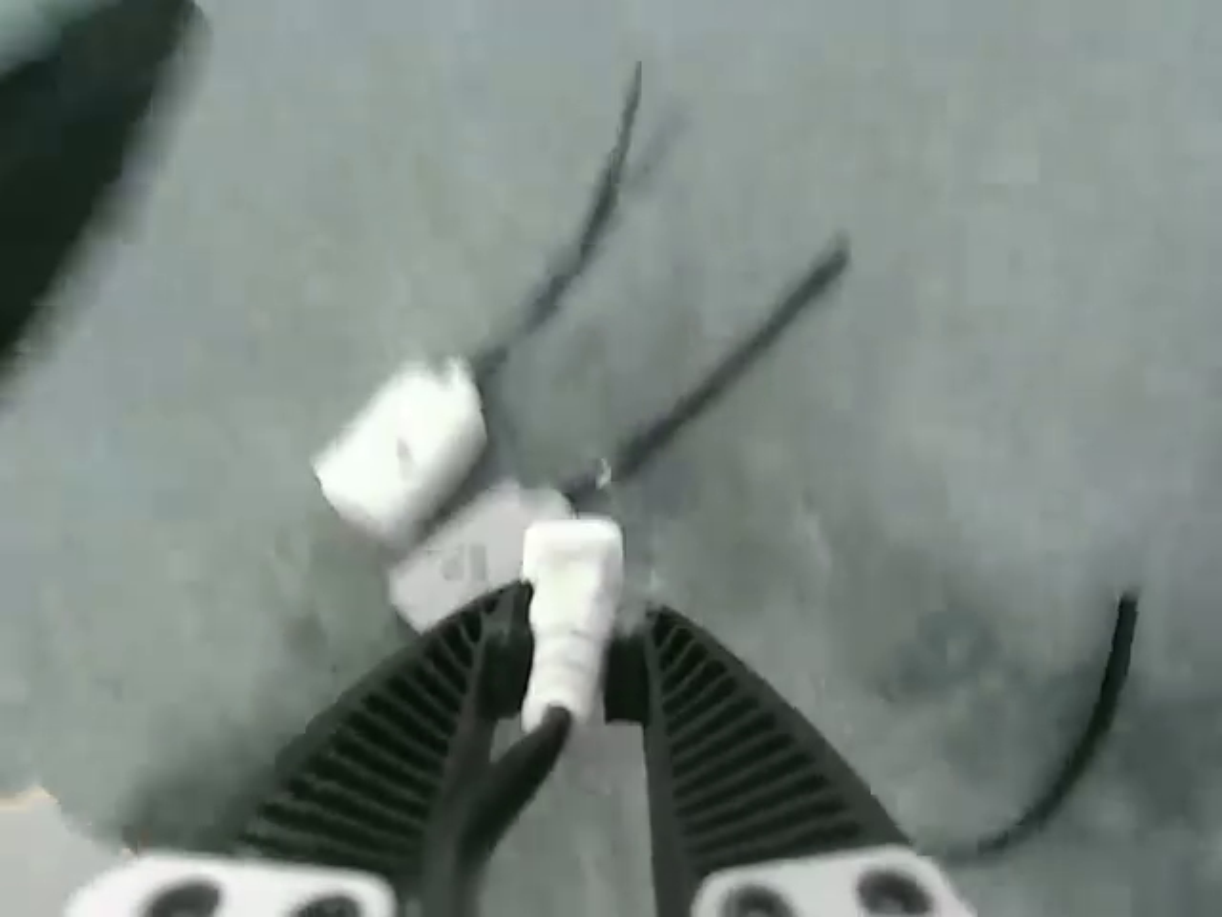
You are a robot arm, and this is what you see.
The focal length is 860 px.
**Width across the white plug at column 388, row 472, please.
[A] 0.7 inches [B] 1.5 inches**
B

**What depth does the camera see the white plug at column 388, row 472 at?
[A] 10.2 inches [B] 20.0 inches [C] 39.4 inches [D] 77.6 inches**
A

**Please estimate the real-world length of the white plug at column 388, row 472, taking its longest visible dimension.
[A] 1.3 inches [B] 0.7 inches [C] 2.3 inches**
C

